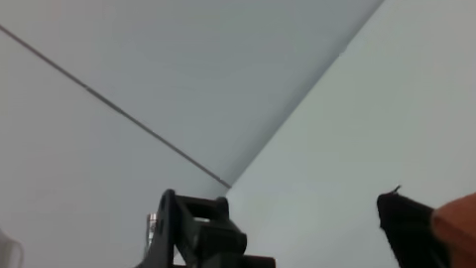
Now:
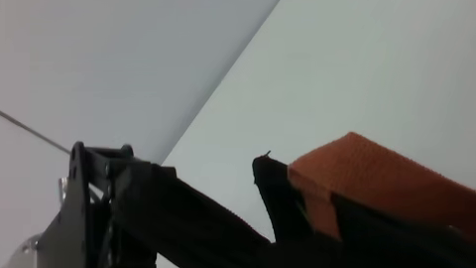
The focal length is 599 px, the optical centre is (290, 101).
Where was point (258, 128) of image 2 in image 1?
[362, 132]
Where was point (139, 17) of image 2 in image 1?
[242, 5]
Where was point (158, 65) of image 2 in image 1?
[258, 56]
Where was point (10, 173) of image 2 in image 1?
[106, 158]
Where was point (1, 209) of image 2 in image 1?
[96, 195]
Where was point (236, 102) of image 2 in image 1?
[338, 101]
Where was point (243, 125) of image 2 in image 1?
[345, 127]
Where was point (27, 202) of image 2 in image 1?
[121, 189]
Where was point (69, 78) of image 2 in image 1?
[169, 66]
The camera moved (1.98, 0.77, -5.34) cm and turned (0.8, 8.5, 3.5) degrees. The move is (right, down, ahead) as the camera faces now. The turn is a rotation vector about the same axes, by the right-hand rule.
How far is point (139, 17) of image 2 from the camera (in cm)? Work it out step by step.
Match in image 1: (242, 5)
Lens distortion: small
Without the rotation = (242, 5) rotated by (-0.8, -8.5, -3.5) degrees = (145, 17)
Parallax in x = 145 − 139 = 6 px, too small to triangulate
Estimated depth ≈ 75.9 cm
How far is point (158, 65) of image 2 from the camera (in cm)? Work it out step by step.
Match in image 1: (258, 56)
Lens distortion: small
Without the rotation = (258, 56) rotated by (-0.8, -8.5, -3.5) degrees = (165, 68)
Parallax in x = 165 − 158 = 7 px, too small to triangulate
Estimated depth ≈ 78.4 cm
